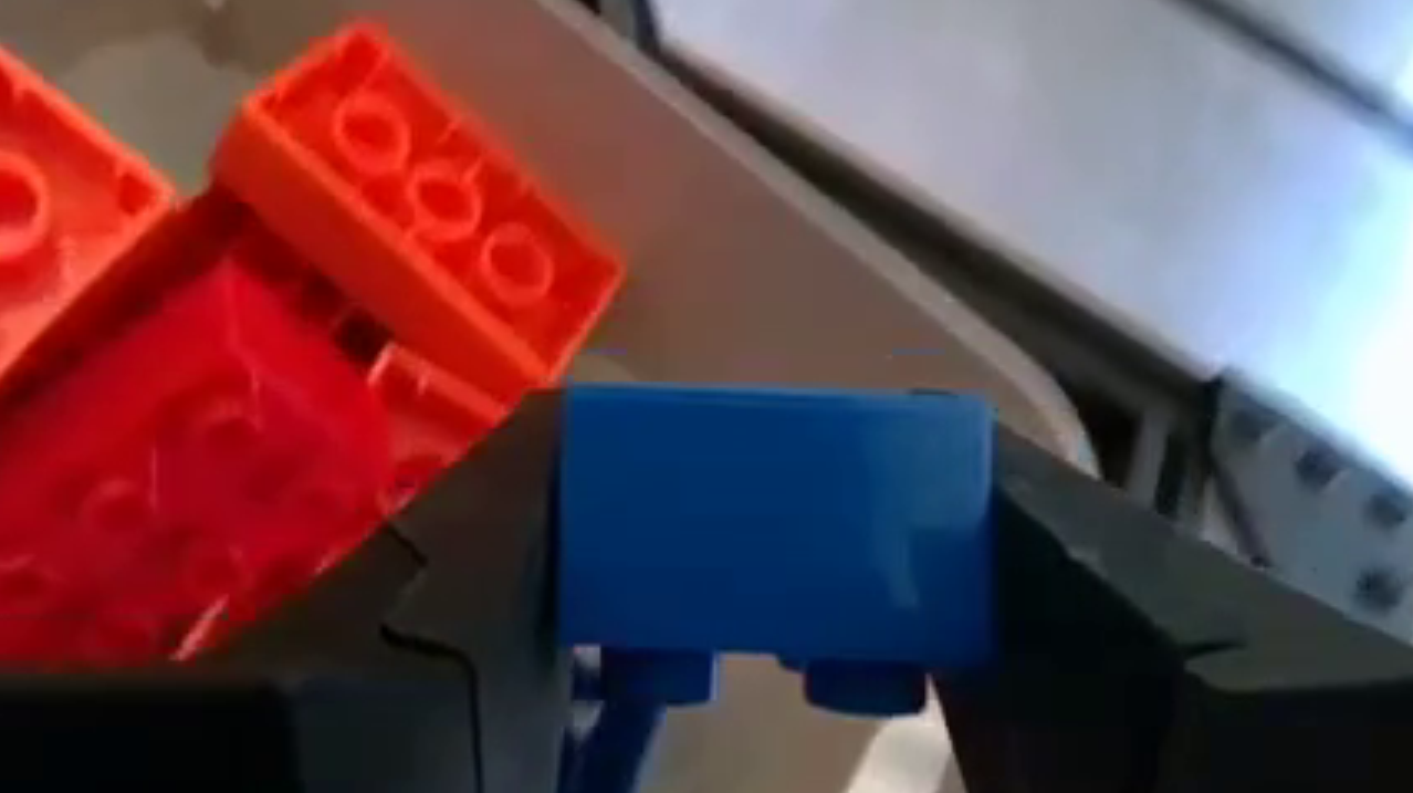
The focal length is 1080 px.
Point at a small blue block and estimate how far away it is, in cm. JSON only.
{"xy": [777, 519], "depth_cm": 7.8}
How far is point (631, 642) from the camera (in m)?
0.078
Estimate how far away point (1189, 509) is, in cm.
23.8
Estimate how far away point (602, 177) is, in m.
0.177
